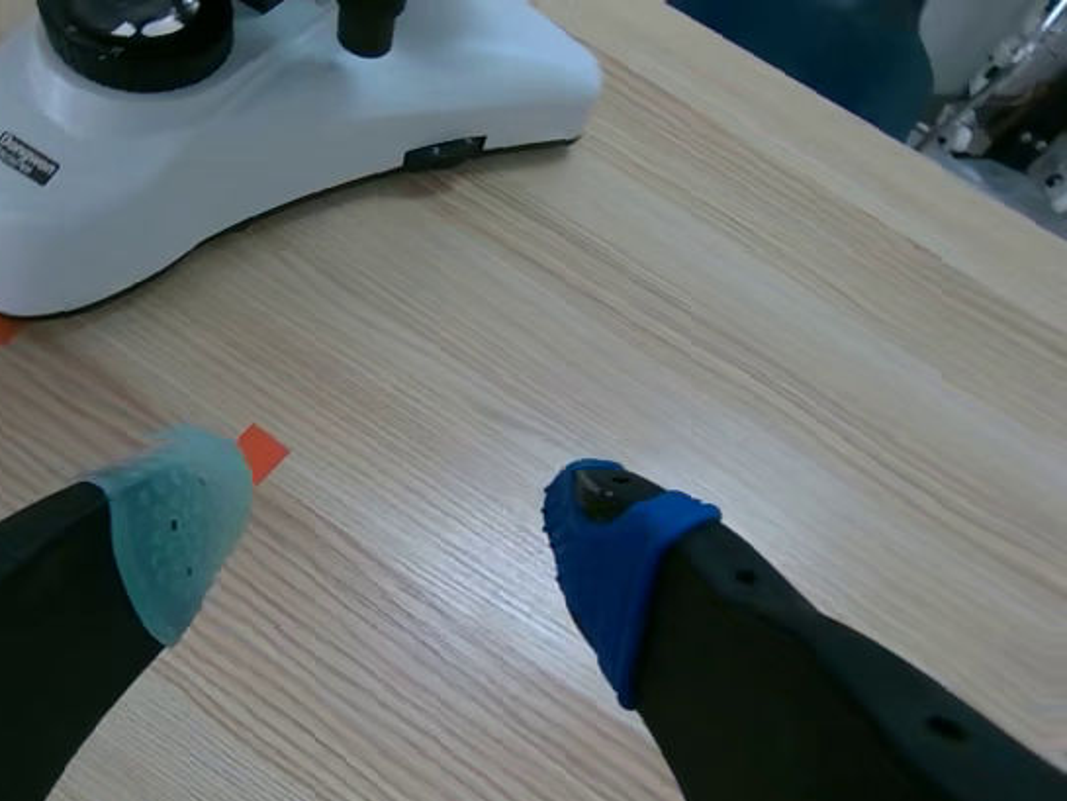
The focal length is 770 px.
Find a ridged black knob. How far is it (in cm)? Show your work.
Location: (124, 44)
Opposite edges: (53, 46), (231, 46)
Span in the image = 231 - 53 = 178 px
Physical span ≈ 5.8 cm
Depth = focal length × physical span / span in the image = 770 × 5.8 / 178 = 25.1 cm
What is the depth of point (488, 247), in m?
0.36
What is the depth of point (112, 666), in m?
0.12
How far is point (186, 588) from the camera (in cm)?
13.2
